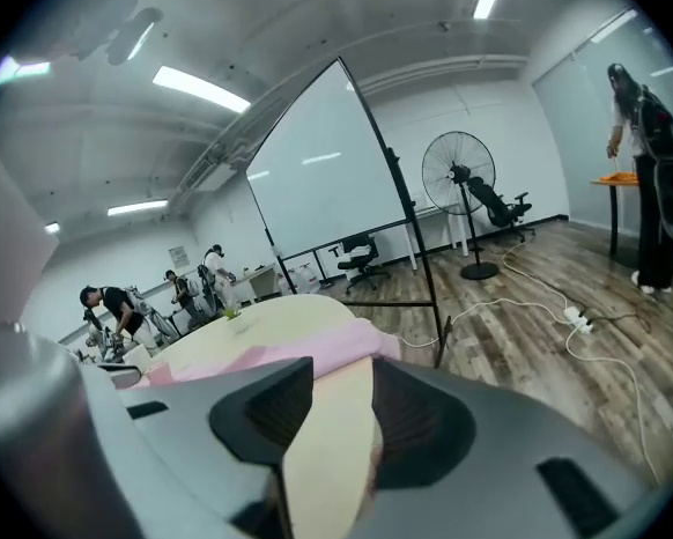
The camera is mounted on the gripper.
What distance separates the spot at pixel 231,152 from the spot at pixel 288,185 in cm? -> The spot at pixel 231,152 and the spot at pixel 288,185 sit about 269 cm from each other.
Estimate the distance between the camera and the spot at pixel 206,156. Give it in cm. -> By my estimate, the spot at pixel 206,156 is 243 cm from the camera.
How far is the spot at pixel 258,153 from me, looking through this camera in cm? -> The z-distance from the camera to the spot at pixel 258,153 is 115 cm.
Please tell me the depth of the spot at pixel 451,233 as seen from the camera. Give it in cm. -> Relative to the camera, the spot at pixel 451,233 sits at a depth of 247 cm.
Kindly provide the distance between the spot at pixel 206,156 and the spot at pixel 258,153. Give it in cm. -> Straight-line distance, the spot at pixel 206,156 to the spot at pixel 258,153: 244 cm.
